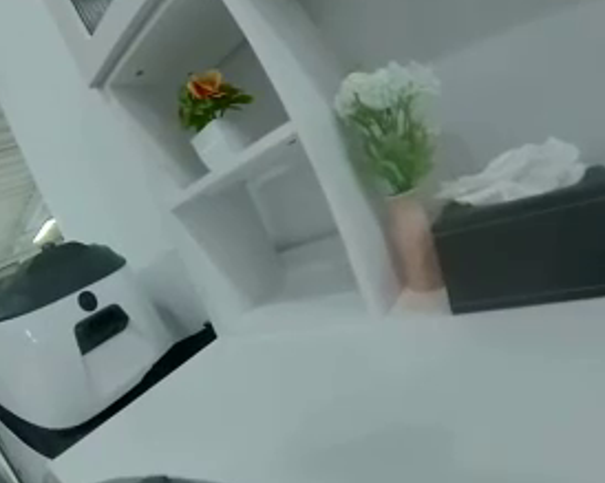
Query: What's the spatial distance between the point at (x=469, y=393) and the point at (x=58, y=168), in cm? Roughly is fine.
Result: 141 centimetres
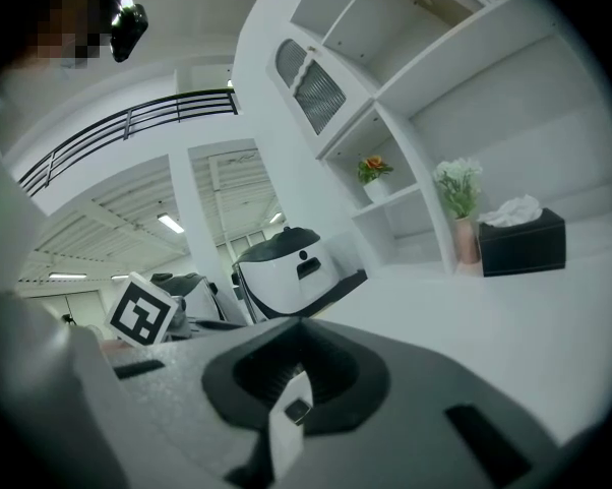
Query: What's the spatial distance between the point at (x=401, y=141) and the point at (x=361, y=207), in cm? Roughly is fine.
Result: 29 centimetres
